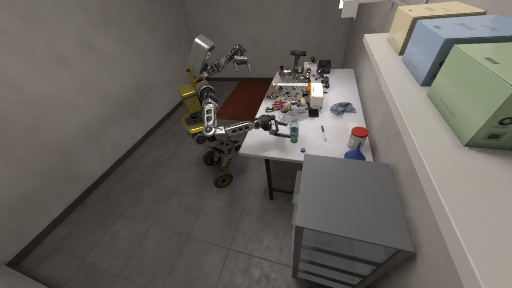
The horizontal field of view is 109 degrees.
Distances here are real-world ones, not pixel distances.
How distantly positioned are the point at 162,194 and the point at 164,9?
275.9 cm

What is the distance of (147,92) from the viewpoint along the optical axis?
2.673m

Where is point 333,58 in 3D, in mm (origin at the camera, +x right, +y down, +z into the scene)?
(1301, -1435, 3077)

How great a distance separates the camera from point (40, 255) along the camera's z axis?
5.398 feet

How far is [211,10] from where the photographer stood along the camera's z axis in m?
3.091

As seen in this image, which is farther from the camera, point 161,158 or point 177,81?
point 177,81

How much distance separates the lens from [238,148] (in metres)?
1.767

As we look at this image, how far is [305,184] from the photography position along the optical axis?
32.99 inches

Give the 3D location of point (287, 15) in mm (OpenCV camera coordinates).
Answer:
(489, -1994, 2846)

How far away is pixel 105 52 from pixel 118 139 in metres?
1.019

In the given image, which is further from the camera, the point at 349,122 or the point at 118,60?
the point at 118,60

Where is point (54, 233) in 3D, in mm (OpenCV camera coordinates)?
(-1965, 873, 1788)

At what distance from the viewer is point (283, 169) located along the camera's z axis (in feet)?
6.630

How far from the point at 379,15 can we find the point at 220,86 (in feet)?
9.680

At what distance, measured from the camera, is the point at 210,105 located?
3.945ft

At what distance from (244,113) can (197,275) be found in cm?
215.0

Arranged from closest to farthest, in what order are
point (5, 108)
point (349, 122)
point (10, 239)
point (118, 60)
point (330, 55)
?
point (349, 122) < point (5, 108) < point (10, 239) < point (118, 60) < point (330, 55)

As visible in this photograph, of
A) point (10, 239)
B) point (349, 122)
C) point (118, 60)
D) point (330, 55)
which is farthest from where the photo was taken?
point (330, 55)

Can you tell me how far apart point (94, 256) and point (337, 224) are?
2031 mm

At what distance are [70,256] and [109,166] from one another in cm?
98.7

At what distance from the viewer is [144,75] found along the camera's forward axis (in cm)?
259.8

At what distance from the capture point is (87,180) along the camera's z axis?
6.748 ft

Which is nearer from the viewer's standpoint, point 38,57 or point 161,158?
point 38,57
